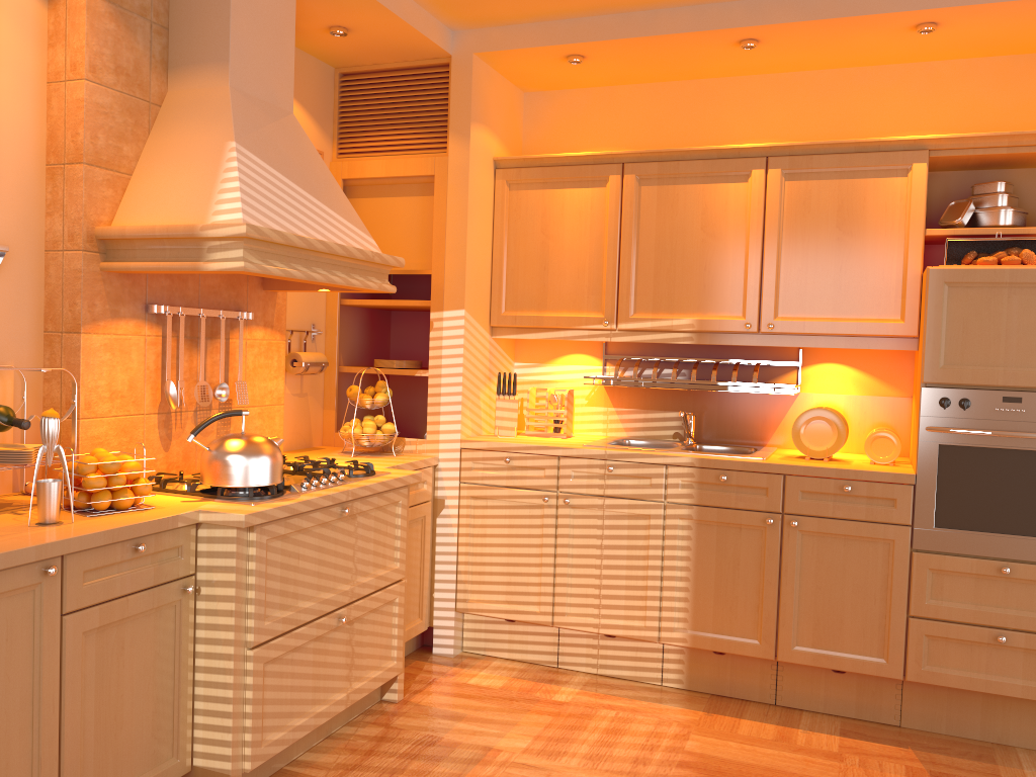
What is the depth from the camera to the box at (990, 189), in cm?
351.5
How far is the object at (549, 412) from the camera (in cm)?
416.6
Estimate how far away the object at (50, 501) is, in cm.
224.4
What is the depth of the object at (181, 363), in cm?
299.8
